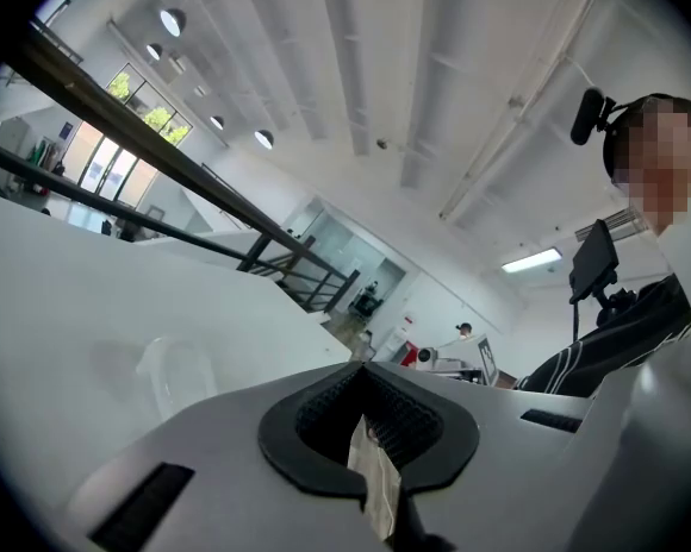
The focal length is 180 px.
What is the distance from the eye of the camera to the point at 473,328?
3.463 meters

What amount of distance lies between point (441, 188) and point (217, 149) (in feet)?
26.026

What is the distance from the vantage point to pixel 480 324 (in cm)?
345.6

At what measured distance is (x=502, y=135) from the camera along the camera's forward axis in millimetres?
1364

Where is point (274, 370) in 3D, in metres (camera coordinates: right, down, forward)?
(-0.182, 0.240, 0.415)

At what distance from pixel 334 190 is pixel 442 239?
2993 millimetres

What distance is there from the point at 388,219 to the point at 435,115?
239.6 cm

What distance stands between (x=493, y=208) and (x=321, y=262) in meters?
3.348

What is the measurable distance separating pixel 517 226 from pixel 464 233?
1.399 metres

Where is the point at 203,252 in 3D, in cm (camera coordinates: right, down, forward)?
(-187.1, -30.0, 204.2)

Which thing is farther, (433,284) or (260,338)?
(433,284)

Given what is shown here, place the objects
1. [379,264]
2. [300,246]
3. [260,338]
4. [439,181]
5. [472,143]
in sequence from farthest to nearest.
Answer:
1. [379,264]
2. [439,181]
3. [472,143]
4. [300,246]
5. [260,338]

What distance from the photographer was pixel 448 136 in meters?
2.274

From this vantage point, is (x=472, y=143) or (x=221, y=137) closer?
(x=472, y=143)

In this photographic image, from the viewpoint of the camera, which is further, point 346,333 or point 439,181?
point 346,333

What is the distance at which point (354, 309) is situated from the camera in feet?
20.064

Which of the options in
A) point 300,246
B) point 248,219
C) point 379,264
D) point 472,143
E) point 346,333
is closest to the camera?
point 248,219

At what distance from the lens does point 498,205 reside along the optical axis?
2.506m

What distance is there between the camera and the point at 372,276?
5.874 metres

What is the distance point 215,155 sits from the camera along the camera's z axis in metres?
5.336

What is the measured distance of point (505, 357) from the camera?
3.054 meters

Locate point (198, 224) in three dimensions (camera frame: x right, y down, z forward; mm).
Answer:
(-4653, -1612, 4752)

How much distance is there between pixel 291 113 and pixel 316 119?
806mm
